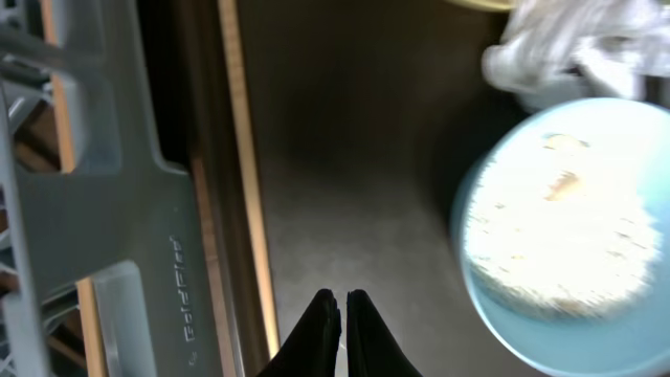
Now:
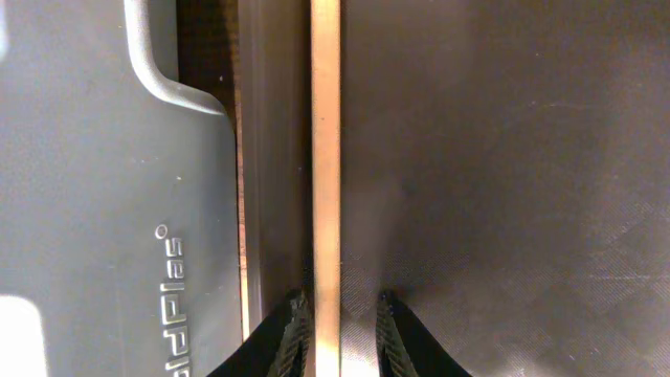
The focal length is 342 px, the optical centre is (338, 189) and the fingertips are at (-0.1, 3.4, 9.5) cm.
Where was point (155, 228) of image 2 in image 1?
[169, 236]
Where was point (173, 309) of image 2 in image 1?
[181, 278]
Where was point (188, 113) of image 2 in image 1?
[175, 175]
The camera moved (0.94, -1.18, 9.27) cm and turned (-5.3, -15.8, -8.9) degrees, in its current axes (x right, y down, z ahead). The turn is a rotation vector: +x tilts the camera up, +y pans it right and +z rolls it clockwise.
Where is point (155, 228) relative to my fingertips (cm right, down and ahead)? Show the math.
Match in image 1: (169, 236)
Lens distortion: small
Corrected for the turn = (169, 236) rotated by (5.3, 15.8, 8.9) degrees = (273, 184)
Parallax in x = 273 - 155 = 118 px
Pixels from centre = 273 - 338 = -65 px
Depth = (focal length * move right - pixels from centre * move ahead) / parallax = (342 * 0.94 - (-65) * 9.27) / 118 = (321.48 - (-602.55)) / 118 = 924.03 / 118 = 7.8 cm
Right of the camera = (x - centre x) * depth / focal length = (155 - 338) * 7.8 / 342 = -4.2 cm
Down from the camera = (y - centre y) * depth / focal length = (228 - 189) * 7.8 / 342 = 0.9 cm
From the fingertips = (right, down, depth) - fingertips = (-4.2, 0.9, 7.8) - (-0.1, 3.4, 9.5) = (-4.1, -2.5, -1.7) cm
Would the fingertips close on that exact spot? no
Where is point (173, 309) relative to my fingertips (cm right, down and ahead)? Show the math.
Match in image 1: (181, 278)
Lens distortion: small
Corrected for the turn = (181, 278) rotated by (5.3, 15.8, 8.9) degrees = (278, 223)
Parallax in x = 278 - 173 = 105 px
Pixels from centre = 278 - 338 = -60 px
Depth = (focal length * move right - pixels from centre * move ahead) / parallax = (342 * 0.94 - (-60) * 9.27) / 105 = (321.48 - (-556.2)) / 105 = 877.68 / 105 = 8.4 cm
Right of the camera = (x - centre x) * depth / focal length = (173 - 338) * 8.4 / 342 = -4.1 cm
Down from the camera = (y - centre y) * depth / focal length = (309 - 189) * 8.4 / 342 = 2.9 cm
From the fingertips = (right, down, depth) - fingertips = (-4.1, 2.9, 8.4) - (-0.1, 3.4, 9.5) = (-4.0, -0.5, -1.1) cm
Would the fingertips close on that exact spot? maybe
